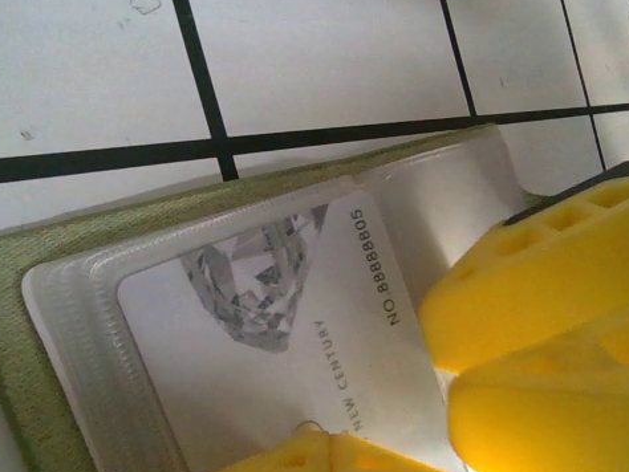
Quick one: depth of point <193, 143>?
I'd say 0.106 metres.

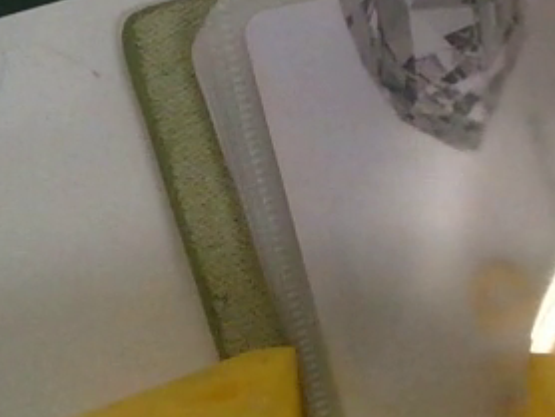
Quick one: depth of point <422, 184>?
I'd say 0.095 metres.

